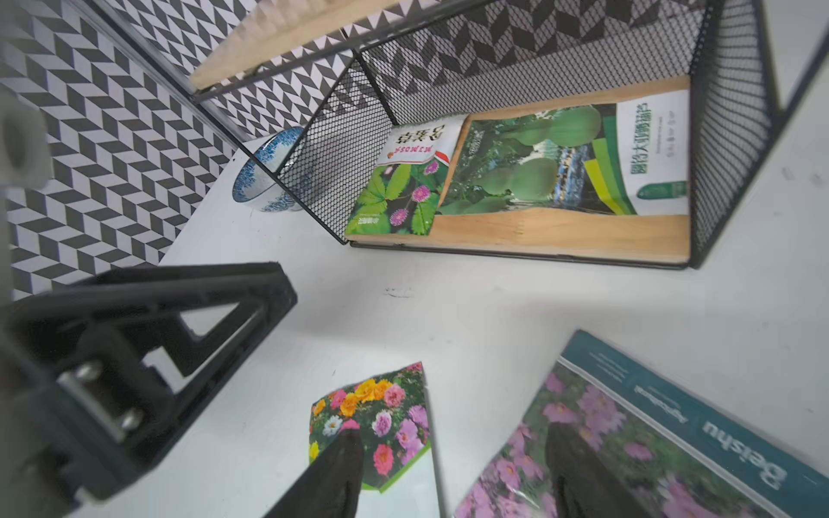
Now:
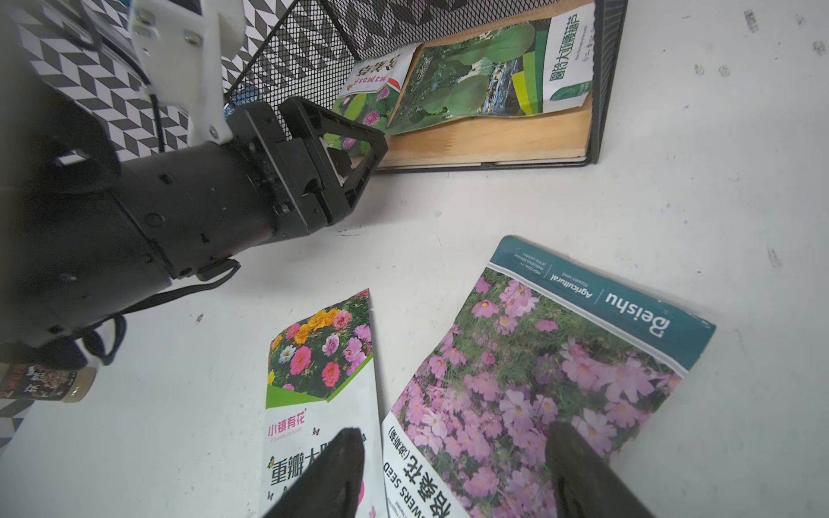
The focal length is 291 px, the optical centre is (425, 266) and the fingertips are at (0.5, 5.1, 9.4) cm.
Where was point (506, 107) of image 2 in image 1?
[582, 198]
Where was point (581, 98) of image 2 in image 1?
[679, 201]
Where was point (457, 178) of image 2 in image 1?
[524, 262]
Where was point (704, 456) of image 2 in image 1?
out of view
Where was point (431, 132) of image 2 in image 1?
[495, 215]
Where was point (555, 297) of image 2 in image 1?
[644, 416]
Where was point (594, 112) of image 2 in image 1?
[699, 214]
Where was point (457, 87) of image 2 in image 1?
[520, 169]
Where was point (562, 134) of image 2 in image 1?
[657, 235]
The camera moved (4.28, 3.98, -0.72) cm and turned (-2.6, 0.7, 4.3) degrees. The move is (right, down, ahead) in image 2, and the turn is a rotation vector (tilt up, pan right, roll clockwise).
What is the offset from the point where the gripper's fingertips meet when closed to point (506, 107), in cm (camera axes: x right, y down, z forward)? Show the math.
Match in image 1: (582, 198)
Lens distortion: small
With the camera's turn undone = (582, 198) rotated by (2.6, -0.7, -4.3) degrees = (573, 173)
Disparity in x = 573 − 506 = 67 px
Pixels from centre = 573 − 425 = 148 px
Depth = (focal length × move right − pixels from centre × move ahead) / disparity = (291 × 4.28 − 148 × (-0.72)) / 67 = (1245.48 − (-106.56)) / 67 = 1352.04 / 67 = 20.2 cm
Right of the camera ≈ 5.6 cm
Down from the camera ≈ -10.3 cm
Offset = (right, down, depth) − fingertips = (5.6, -10.3, 20.2) − (0.5, 5.1, 9.4) = (5.1, -15.4, 10.8) cm
Between the fingers? no
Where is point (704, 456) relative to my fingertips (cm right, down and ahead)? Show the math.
Match in image 1: out of view, so can't triangulate
Depth ≈ 11.3 cm
Right of the camera ≈ 10.9 cm
Down from the camera ≈ 6.9 cm
Offset = (right, down, depth) − fingertips = (10.9, 6.9, 11.3) − (0.5, 5.1, 9.4) = (10.4, 1.8, 1.9) cm
Between the fingers? no
